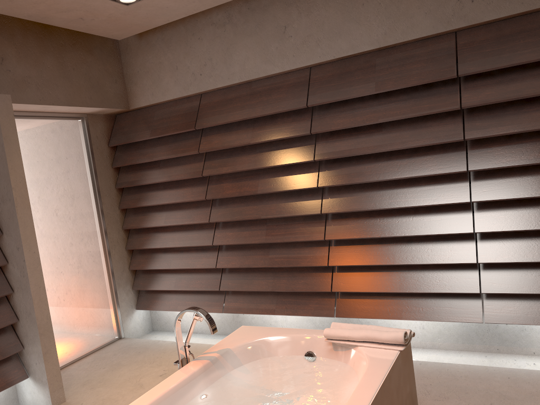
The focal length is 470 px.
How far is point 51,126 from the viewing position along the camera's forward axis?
3.76 m

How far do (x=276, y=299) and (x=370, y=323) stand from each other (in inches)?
28.8

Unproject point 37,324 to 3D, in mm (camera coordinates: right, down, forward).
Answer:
(-1461, 766, 2935)

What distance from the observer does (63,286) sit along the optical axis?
147 inches

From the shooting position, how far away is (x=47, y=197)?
3664 mm

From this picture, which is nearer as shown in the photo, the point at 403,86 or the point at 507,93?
the point at 507,93

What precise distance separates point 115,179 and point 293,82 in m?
1.91

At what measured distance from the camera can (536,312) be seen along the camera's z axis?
277cm

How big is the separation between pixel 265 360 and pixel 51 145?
2.58 metres

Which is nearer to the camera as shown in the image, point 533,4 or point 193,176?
point 533,4

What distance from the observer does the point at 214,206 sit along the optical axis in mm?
3815

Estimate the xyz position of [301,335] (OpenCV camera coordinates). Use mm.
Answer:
(156, 650, 2292)

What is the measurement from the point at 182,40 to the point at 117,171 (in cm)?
133

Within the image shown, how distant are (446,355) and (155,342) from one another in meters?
2.30

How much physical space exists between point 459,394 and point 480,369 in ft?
1.06

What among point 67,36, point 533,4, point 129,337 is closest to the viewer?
point 533,4

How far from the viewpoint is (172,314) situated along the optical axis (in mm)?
4352

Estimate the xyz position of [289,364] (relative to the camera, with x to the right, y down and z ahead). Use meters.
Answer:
(0.09, 0.75, 2.18)

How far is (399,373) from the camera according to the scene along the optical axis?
1.92m

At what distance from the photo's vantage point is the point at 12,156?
9.48ft

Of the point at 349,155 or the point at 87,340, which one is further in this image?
the point at 87,340

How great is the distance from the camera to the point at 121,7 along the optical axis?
306cm

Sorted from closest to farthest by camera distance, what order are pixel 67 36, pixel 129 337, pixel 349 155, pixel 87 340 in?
1. pixel 349 155
2. pixel 67 36
3. pixel 87 340
4. pixel 129 337
